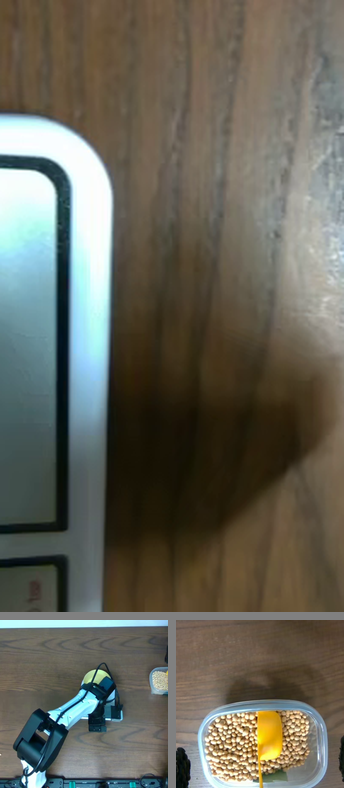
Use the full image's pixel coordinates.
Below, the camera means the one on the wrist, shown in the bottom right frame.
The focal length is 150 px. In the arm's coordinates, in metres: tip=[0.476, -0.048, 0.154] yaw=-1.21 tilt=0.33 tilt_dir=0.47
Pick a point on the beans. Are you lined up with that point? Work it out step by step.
Beans: at (232, 746)
Spot straight below the gripper: (261, 722)
Gap right in the picture ≈ -0.039 m
Gap up in the picture ≈ -0.033 m
Picture right, in the arm's axes = (cos(yaw), sin(yaw)) = (cos(-1.21), sin(-1.21)) = (0.353, -0.936)
Picture up, in the arm's axes = (-sin(yaw), cos(yaw)) = (0.936, 0.353)
Move = gap right × picture right + gap up × picture up = -0.039 × (0.353, -0.936) + (-0.033) × (0.936, 0.353) = (-0.045, 0.025) m
Goal = tip + move = (0.476, -0.048) + (-0.045, 0.025) = (0.431, -0.023) m
Distance to move = √((-0.045)² + 0.025²) = 0.051 m
Lined up (within 0.02 m)? 0.051 ≥ 0.02, so no
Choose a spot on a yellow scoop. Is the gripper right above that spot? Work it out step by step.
Yellow scoop: at (269, 734)
Spot straight below the gripper: (261, 722)
Gap right in the picture ≈ 0.009 m
Gap up in the picture ≈ -0.015 m
Picture right, in the arm's axes = (cos(yaw), sin(yaw)) = (cos(-1.21), sin(-1.21)) = (0.353, -0.936)
Picture up, in the arm's axes = (-sin(yaw), cos(yaw)) = (0.936, 0.353)
Move = gap right × picture right + gap up × picture up = 0.009 × (0.353, -0.936) + (-0.015) × (0.936, 0.353) = (-0.011, -0.014) m
Goal = tip + move = (0.476, -0.048) + (-0.011, -0.014) = (0.465, -0.062) m
Distance to move = √((-0.011)² + (-0.014)²) = 0.018 m
Lined up (within 0.02 m)? 0.018 < 0.02, so yes
